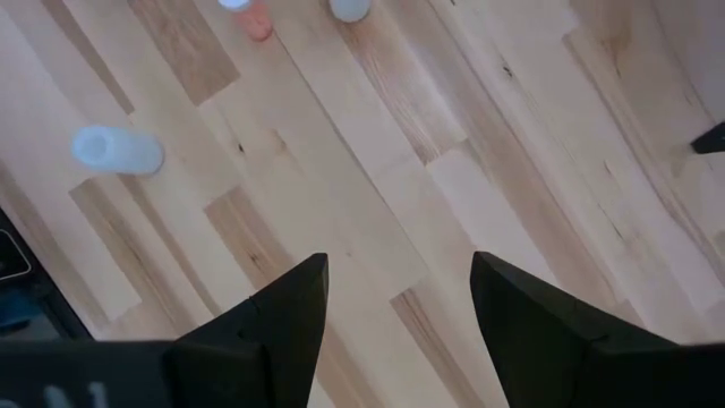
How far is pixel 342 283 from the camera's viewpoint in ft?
1.025

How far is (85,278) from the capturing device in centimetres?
31.1

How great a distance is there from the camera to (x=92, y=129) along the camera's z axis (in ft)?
0.812

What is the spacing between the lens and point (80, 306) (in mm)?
312

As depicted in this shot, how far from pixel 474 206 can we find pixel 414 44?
14.4 cm

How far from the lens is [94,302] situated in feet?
1.023

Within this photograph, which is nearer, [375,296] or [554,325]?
[554,325]

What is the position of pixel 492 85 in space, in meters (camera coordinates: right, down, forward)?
(0.106, -0.102, 0.306)

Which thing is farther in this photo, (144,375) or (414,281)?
(414,281)

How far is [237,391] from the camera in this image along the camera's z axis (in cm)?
5.0

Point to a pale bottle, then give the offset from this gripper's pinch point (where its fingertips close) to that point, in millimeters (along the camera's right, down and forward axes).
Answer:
(117, 150), offset (-182, -58, 142)

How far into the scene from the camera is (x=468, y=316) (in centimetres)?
31.4

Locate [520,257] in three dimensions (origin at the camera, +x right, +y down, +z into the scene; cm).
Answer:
(13.2, 4.3, 31.2)

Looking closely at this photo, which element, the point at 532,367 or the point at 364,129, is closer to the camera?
the point at 532,367

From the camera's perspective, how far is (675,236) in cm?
31.2

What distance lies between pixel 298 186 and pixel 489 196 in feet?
0.531

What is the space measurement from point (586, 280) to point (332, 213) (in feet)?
0.740

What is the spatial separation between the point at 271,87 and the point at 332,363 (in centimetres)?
24.0
